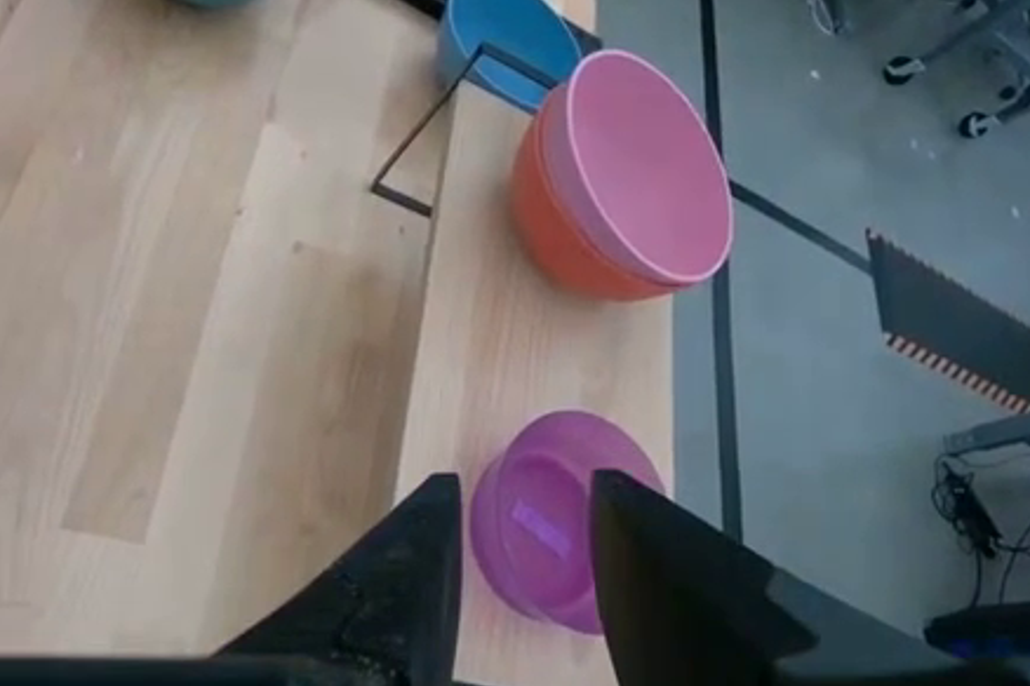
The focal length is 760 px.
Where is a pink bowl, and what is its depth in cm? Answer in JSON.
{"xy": [629, 151], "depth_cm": 51.2}
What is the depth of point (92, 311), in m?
0.500
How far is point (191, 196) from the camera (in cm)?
56.4
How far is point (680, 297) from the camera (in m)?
2.117
